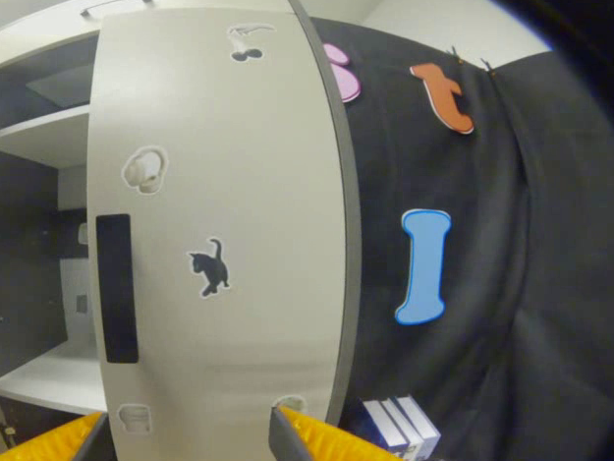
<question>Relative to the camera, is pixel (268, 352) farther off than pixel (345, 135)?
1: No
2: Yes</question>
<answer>1</answer>
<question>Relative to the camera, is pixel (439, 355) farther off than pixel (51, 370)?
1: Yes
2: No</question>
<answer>1</answer>
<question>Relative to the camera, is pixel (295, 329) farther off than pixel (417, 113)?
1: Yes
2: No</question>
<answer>2</answer>
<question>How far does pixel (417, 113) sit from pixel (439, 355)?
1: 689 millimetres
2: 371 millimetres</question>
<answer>1</answer>
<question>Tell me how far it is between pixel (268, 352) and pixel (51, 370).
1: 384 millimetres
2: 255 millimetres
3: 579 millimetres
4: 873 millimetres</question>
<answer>1</answer>
